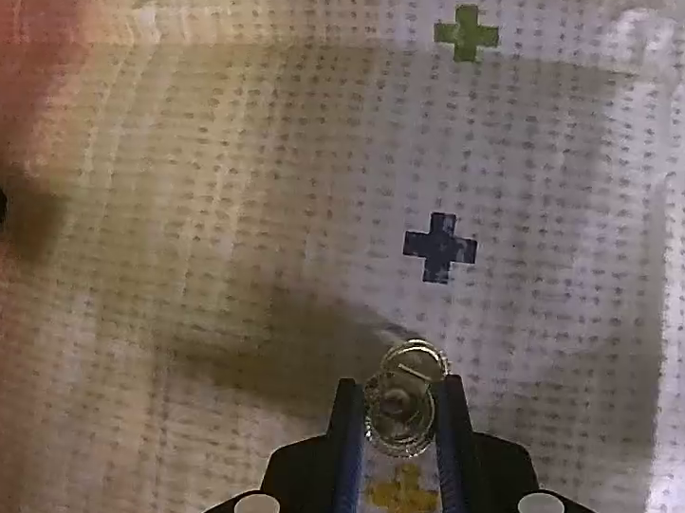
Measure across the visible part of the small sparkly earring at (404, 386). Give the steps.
Real span ≈ 2.6 cm
Opposite edges: (389, 454), (415, 340)
Apparent span = √((415 - 389)² + (454 - 340)²) = 117 px
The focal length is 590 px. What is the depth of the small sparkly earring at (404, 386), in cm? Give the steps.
Depth = focal length × real span / apparent span = 590 × 2.6 / 117 = 13.1 cm
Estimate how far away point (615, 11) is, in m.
0.140
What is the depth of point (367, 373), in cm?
12.7
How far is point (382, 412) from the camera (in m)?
0.125
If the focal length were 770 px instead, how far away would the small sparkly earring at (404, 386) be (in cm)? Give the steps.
Depth = focal length × real span / apparent span = 770 × 2.6 / 117 = 17.1 cm
